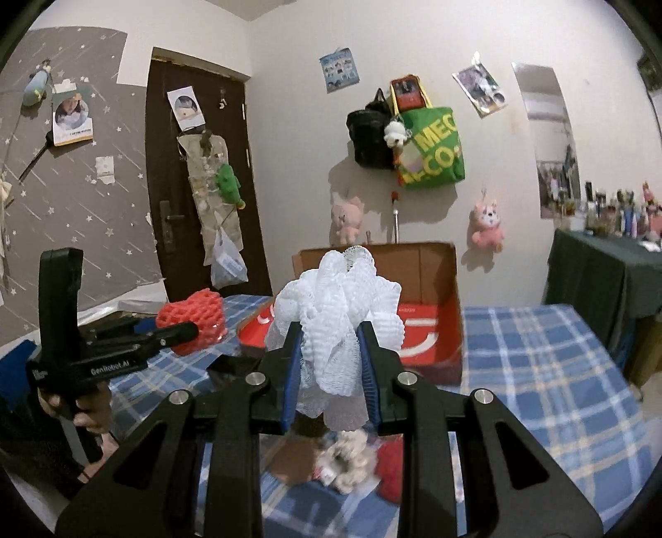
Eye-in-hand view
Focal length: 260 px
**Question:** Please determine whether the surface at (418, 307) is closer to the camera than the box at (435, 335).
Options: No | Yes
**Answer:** No

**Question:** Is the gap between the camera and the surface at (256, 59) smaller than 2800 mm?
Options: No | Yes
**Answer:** Yes

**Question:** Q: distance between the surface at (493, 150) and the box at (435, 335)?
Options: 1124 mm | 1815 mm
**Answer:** 1124 mm

